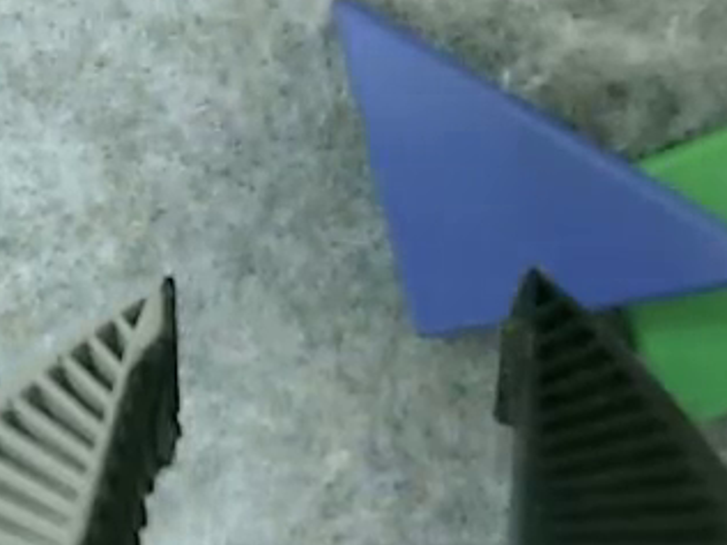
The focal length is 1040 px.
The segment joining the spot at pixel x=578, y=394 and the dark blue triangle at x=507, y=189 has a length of 3.5 cm.
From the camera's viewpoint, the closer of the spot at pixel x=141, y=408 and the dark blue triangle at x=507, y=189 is the spot at pixel x=141, y=408.
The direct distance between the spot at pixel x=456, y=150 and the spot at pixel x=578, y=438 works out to 4.7 cm.
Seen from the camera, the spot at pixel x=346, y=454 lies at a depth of 15.5 cm.
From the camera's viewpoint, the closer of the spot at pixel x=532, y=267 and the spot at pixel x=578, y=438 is the spot at pixel x=578, y=438.
